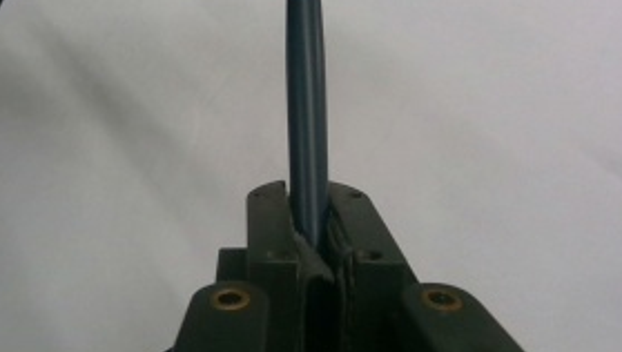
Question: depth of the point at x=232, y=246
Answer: 203 mm

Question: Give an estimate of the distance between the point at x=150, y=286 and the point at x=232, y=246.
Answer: 38 mm

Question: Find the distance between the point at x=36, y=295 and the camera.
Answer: 182 mm

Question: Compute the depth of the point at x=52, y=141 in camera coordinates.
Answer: 232 mm

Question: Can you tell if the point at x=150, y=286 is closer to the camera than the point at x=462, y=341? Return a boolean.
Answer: False

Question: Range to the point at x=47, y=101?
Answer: 249 mm

